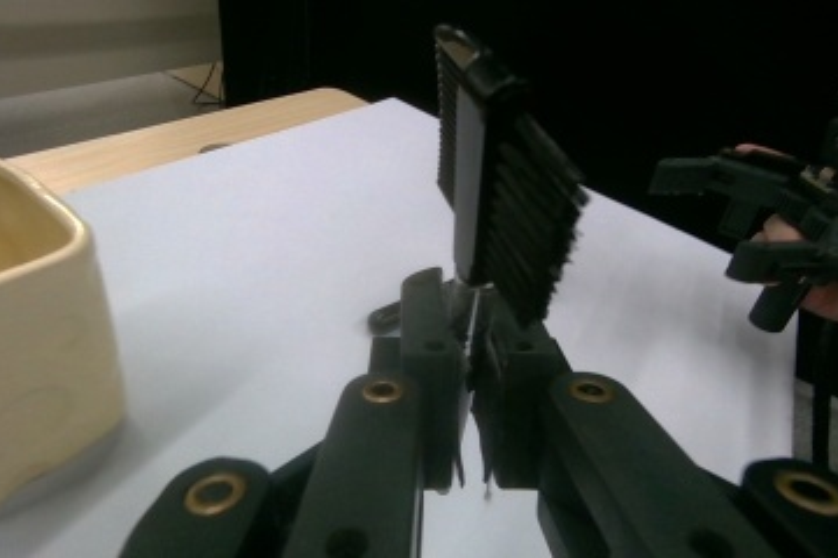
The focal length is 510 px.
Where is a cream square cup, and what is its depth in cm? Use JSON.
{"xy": [19, 398], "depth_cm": 17.9}
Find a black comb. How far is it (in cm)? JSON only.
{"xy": [510, 180], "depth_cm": 6.9}
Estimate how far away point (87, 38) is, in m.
1.349
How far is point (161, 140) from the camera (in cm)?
48.5
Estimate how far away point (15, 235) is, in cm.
21.7
